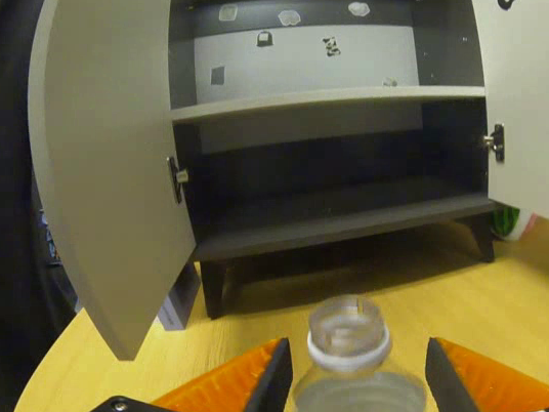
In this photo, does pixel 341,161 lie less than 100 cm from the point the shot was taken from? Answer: yes
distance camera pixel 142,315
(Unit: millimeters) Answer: It's about 244 mm away.
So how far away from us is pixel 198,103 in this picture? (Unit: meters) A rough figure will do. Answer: Roughly 0.65 m.
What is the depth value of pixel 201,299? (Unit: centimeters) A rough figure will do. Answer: Around 55 cm.
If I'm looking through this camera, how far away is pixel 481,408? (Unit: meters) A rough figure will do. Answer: It's about 0.07 m away.
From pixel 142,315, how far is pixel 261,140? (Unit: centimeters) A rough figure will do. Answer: About 47 cm apart.
